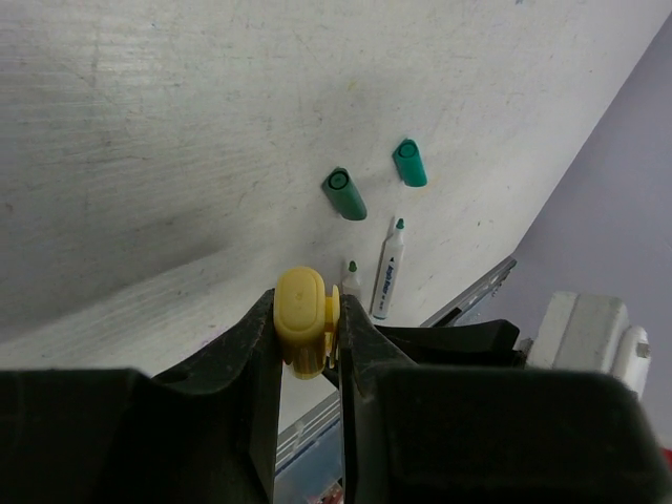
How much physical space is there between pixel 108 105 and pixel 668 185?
0.680 meters

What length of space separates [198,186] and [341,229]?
9.8 centimetres

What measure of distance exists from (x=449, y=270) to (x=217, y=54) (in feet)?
1.240

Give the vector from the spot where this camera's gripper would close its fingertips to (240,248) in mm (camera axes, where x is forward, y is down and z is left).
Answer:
(15, -20, 29)

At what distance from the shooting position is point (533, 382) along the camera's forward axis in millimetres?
33

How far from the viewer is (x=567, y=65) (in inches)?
12.45

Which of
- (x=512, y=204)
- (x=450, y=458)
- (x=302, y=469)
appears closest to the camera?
(x=450, y=458)

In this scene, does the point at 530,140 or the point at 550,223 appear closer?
the point at 530,140

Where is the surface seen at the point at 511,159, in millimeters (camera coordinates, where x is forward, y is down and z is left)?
(359, -85, -161)

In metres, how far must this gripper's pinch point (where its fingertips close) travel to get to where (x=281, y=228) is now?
0.042

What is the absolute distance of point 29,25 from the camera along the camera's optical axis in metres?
0.078

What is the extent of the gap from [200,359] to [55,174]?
0.057 m

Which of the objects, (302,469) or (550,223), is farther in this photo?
(550,223)

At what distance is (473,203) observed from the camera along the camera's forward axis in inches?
14.06

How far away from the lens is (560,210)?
2.145ft

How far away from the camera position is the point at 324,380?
36.0 centimetres

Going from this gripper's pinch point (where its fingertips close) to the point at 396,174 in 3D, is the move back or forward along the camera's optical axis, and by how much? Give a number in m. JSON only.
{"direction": "forward", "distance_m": 0.072}

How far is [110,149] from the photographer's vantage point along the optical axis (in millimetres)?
103

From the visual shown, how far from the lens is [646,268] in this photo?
1.968 feet

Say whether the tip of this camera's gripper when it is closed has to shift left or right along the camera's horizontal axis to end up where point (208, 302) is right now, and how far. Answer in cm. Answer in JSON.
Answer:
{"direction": "left", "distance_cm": 4.4}

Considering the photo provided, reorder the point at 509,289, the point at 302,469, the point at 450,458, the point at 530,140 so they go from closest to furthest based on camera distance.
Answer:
the point at 450,458, the point at 530,140, the point at 302,469, the point at 509,289

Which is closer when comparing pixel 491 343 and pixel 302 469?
pixel 491 343

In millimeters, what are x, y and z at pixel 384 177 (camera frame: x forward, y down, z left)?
(215, -41, -30)

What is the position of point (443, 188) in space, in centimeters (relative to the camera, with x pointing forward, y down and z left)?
(28.5, -4.7, -8.0)

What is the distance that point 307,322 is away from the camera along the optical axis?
0.122m

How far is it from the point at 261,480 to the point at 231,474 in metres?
0.032

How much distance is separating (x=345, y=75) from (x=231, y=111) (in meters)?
0.049
